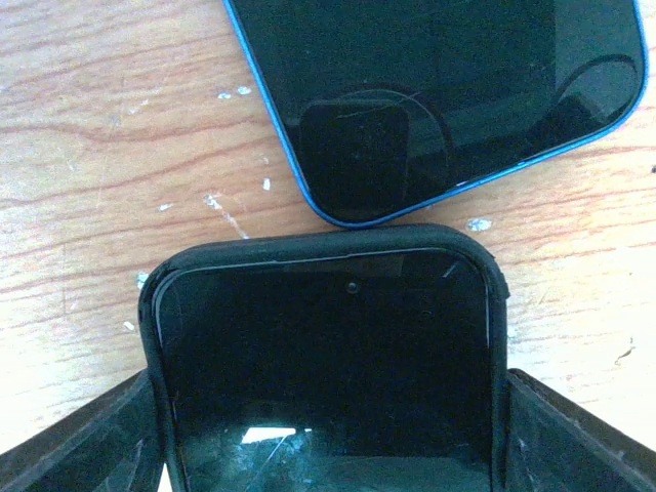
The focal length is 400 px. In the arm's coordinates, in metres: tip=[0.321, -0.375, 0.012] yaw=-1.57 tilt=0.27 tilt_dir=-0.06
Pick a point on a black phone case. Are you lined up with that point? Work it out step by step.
Black phone case: pixel (328, 308)
Spot straight below the gripper: (330, 394)
Error right in the image ≈ -0.001 m
Error up in the image ≈ 0.025 m
Image right, in the arm's axes = (cos(yaw), sin(yaw)) = (cos(-1.57), sin(-1.57)) = (0.001, -1.000)
Image up, in the arm's axes = (-sin(yaw), cos(yaw)) = (1.000, 0.001)
Move = error right * image right + error up * image up = -0.001 * (0.001, -1.000) + 0.025 * (1.000, 0.001) = (0.025, 0.001) m
Target = tip + move = (0.321, -0.375) + (0.025, 0.001) = (0.346, -0.374) m
Distance to move = sqrt(0.025^2 + 0.001^2) = 0.025 m
Lined up (within 0.02 m)? 0.025 >= 0.02, so no
